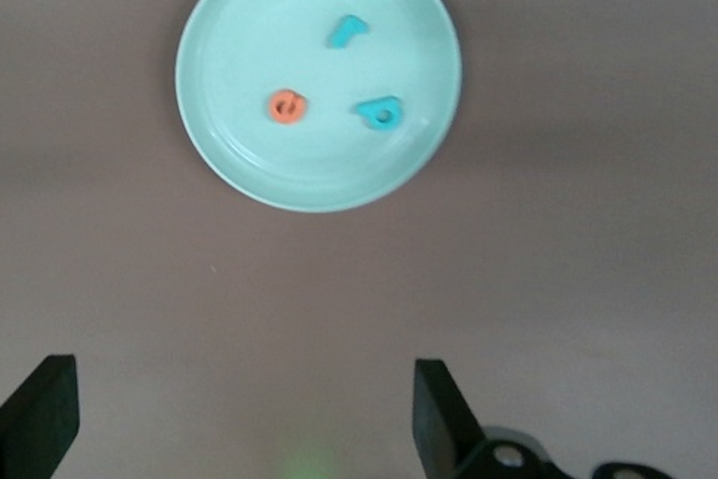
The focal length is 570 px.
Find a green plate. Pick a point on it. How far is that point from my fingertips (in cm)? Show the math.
Where the fingertips would meet: pixel (251, 371), depth ≈ 16.4 cm
Green plate: pixel (263, 34), depth ≈ 40.7 cm
Forward = object depth - fingertip depth = 40.7 - 16.4 = 24.3 cm
Right of the fingertips ≈ -0.7 cm
Down from the fingertips ≈ -15.1 cm
Total distance = sqrt(forward^2 + right^2 + down^2) = sqrt(24.3^2 + (-0.7)^2 + (-15.1)^2) = 28.6 cm
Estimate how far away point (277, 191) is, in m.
0.444
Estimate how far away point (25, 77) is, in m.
0.424
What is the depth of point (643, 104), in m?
0.436
